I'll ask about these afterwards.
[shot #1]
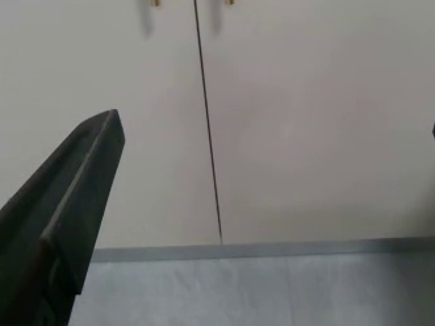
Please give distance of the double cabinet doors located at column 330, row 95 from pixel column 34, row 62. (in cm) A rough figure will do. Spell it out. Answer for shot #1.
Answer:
Thirty-seven centimetres.
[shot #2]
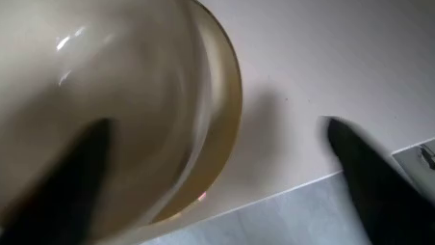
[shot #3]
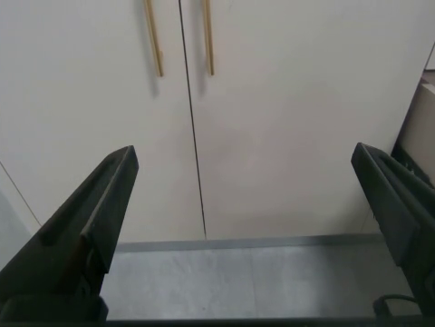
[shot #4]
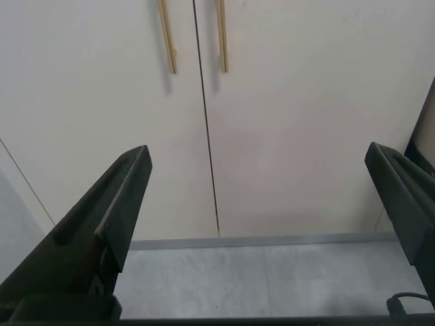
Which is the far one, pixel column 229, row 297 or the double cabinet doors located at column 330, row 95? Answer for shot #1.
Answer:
Pixel column 229, row 297.
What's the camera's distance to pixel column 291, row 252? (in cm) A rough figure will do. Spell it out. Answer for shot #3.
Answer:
Eighty-two centimetres.
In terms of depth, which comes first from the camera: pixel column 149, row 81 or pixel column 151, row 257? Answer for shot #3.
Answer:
Pixel column 149, row 81.
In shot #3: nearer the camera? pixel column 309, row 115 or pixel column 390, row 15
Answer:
Pixel column 390, row 15.
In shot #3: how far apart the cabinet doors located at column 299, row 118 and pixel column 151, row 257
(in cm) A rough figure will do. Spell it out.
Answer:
Fifty-six centimetres.
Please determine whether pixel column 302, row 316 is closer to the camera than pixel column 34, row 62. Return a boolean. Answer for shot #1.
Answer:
False
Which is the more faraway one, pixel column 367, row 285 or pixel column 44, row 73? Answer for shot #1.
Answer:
Pixel column 367, row 285.
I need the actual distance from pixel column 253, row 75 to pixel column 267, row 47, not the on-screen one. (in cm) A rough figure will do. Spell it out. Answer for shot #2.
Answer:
Two centimetres.
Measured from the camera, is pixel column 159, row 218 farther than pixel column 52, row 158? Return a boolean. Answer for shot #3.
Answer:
True
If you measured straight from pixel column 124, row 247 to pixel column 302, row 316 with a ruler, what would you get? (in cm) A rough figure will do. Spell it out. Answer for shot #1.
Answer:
Thirty-four centimetres.
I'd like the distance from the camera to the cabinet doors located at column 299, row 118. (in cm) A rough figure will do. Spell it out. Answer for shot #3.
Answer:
Fifty-four centimetres.
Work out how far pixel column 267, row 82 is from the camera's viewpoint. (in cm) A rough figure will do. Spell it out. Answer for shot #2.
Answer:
Twenty centimetres.
